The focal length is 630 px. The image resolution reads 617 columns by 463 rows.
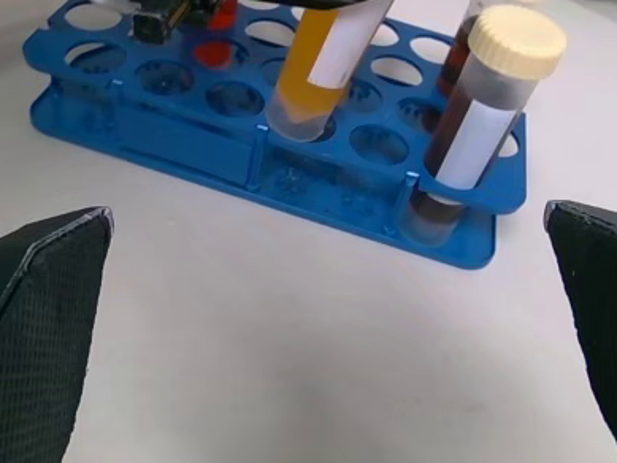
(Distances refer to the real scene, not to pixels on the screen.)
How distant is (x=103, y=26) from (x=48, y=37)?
0.124 feet

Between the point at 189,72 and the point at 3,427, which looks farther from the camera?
the point at 189,72

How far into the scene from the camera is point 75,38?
0.956ft

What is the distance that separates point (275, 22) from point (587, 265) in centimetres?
28.3

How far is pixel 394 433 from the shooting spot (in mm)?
245

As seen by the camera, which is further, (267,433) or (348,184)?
(348,184)

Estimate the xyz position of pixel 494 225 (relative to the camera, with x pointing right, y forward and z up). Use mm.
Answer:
(94, 326, 3)

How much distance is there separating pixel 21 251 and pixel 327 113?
0.688 ft

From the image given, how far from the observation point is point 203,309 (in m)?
0.263

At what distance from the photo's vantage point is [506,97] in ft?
0.776

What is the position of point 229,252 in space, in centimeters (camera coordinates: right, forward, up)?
(-3.5, 28.4, -0.9)

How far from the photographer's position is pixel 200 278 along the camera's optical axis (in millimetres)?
273

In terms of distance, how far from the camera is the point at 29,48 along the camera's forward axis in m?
0.282

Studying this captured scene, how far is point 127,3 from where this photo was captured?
0.766ft

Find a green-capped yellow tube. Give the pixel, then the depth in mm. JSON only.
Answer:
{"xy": [314, 68], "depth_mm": 250}

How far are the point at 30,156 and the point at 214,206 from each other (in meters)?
0.093

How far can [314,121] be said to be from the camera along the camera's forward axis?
0.888 feet

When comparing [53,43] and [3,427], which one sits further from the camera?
[53,43]
